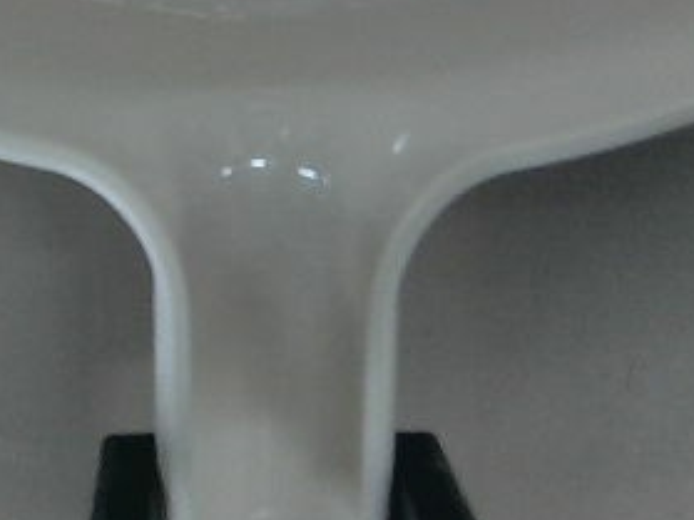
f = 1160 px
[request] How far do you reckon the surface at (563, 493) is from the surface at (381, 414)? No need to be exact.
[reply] 10 cm
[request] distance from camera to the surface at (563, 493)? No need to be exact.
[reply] 25 cm
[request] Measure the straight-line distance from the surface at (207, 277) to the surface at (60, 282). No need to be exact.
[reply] 7 cm
